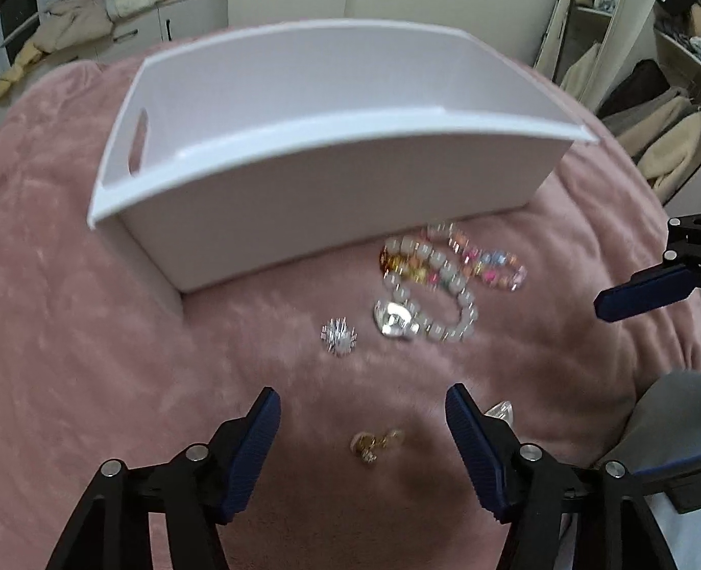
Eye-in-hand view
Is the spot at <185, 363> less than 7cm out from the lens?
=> nope
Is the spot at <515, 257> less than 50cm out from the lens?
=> yep
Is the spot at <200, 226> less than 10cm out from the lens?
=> nope
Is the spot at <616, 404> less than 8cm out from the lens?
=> nope
